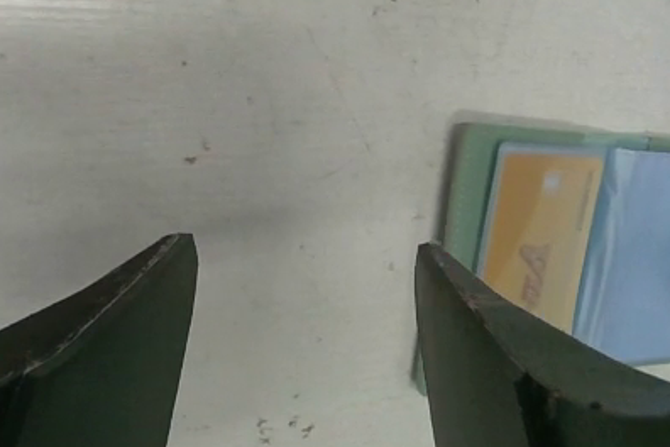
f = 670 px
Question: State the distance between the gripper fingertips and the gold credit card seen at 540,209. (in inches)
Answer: ~5.1 inches

